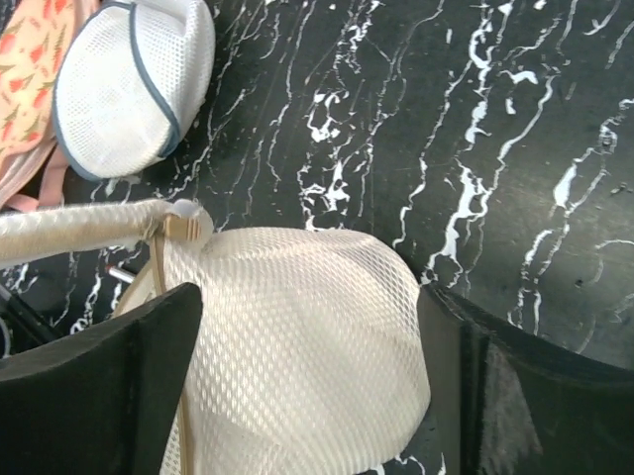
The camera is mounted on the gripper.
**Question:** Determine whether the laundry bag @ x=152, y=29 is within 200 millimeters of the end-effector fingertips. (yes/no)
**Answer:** No.

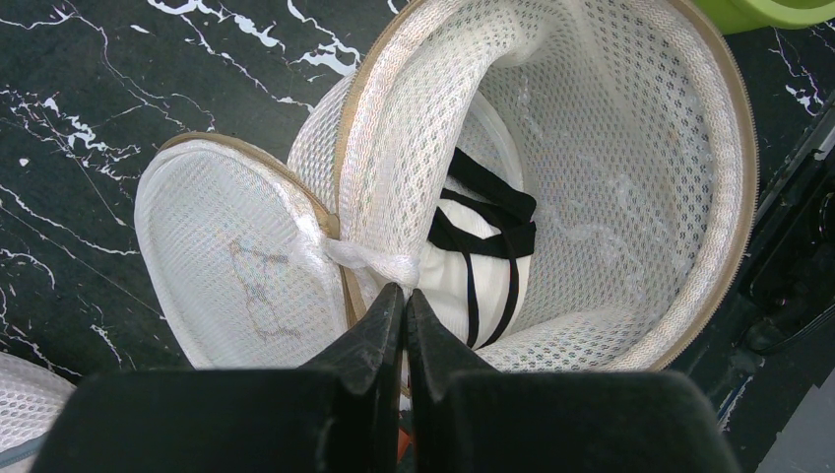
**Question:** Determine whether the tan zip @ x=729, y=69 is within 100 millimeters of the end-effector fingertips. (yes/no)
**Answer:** No.

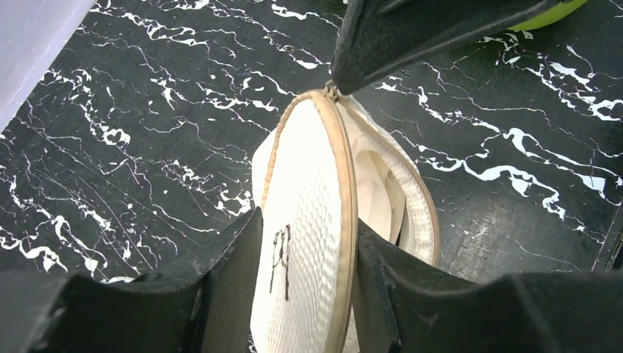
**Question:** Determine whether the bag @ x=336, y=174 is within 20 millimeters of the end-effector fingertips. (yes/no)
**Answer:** No.

